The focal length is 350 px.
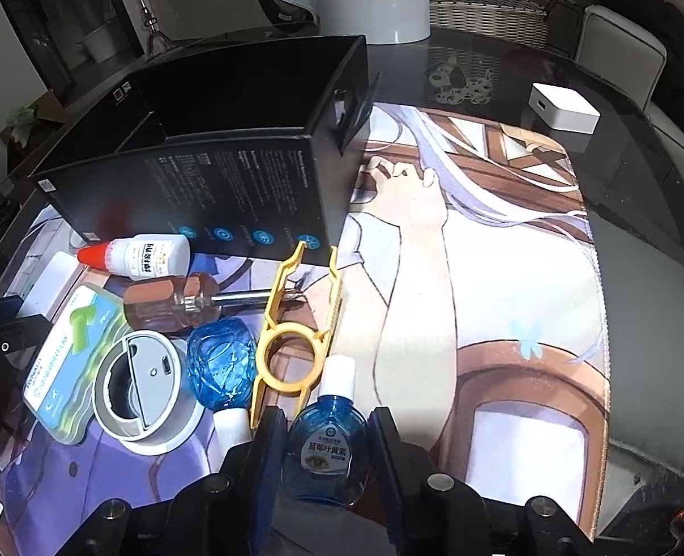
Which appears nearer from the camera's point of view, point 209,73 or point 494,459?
point 494,459

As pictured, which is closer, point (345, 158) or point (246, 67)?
point (345, 158)

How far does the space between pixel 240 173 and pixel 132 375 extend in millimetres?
97

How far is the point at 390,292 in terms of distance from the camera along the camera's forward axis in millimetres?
158

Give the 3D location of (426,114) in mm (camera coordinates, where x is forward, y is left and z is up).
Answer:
(241, -64, 127)

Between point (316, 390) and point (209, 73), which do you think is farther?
point (209, 73)

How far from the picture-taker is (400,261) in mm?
167

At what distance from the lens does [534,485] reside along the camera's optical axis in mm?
106

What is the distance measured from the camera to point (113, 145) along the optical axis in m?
0.20

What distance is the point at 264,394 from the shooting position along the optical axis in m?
0.13

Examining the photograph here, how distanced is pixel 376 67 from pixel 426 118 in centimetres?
12.0

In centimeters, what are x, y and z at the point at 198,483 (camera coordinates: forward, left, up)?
(6.7, 3.5, -4.8)

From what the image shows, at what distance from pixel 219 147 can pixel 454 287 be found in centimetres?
11.7

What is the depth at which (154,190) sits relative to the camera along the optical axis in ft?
0.46

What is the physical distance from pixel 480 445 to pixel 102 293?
7.71 inches

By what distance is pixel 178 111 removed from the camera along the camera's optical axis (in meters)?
0.22

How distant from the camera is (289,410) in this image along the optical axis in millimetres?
132
